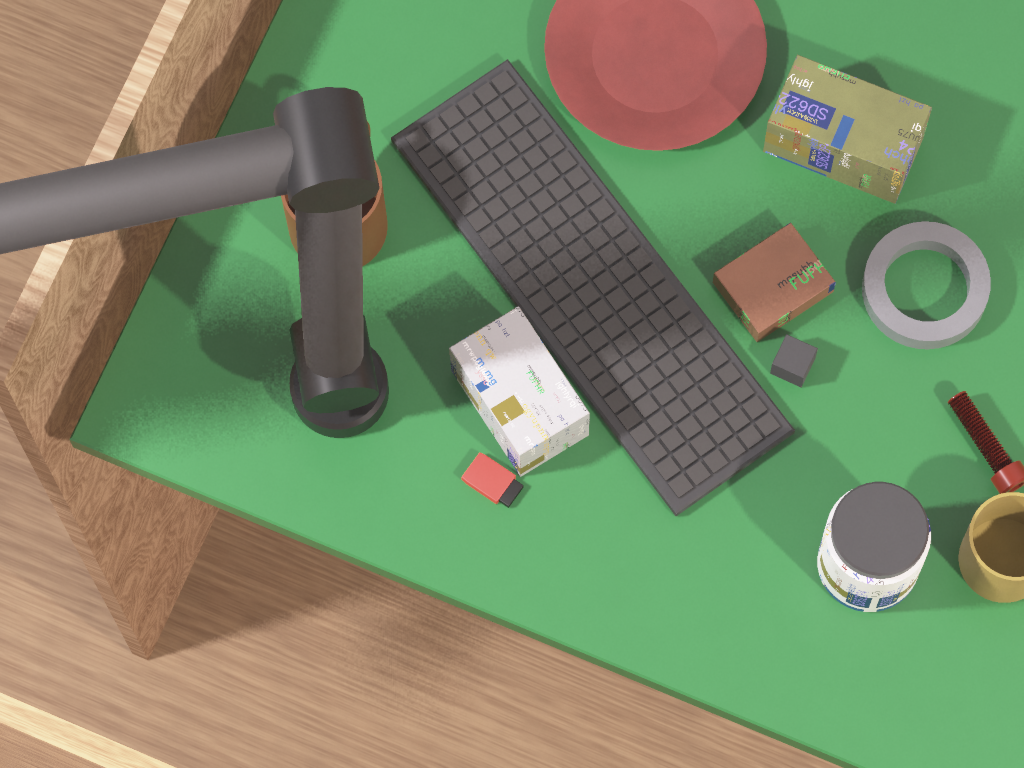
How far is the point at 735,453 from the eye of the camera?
3058 mm

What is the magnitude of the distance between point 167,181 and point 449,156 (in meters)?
0.66

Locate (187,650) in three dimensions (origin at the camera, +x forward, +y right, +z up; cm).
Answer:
(397.5, -37.0, -30.4)

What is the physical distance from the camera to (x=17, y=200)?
252.2 centimetres

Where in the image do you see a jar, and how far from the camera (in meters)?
[873,546], 2.921 meters

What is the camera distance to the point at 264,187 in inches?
99.11

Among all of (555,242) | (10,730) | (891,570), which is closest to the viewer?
(10,730)

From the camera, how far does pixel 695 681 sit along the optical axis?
3.02 metres

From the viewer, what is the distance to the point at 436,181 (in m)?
3.14

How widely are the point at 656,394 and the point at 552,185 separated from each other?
216 mm

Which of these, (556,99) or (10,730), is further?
(556,99)

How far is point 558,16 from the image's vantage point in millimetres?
3179

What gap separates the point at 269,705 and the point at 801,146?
1.16m

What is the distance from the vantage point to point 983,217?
123.52 inches

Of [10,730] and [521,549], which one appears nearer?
[10,730]

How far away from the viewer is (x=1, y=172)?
4.15 metres

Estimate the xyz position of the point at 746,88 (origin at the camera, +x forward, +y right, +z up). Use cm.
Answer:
(315.7, 21.2, 26.7)

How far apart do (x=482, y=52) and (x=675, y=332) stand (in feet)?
1.07
